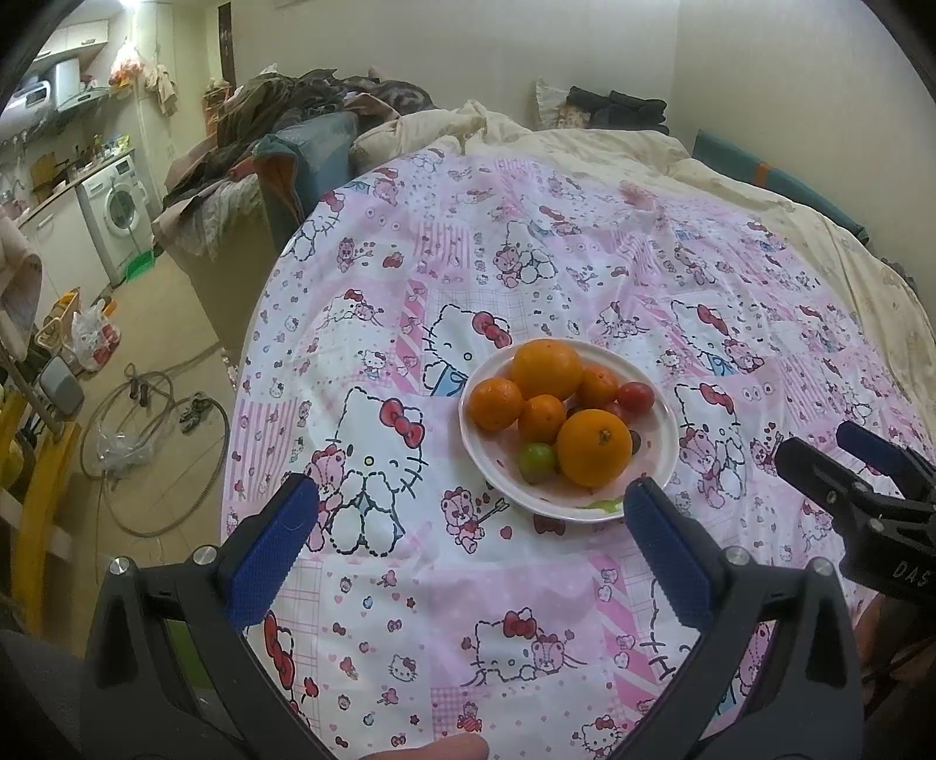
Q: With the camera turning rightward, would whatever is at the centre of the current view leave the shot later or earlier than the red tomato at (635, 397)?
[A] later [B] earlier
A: [B]
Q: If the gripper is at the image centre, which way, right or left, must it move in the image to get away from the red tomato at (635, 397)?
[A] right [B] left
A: [B]
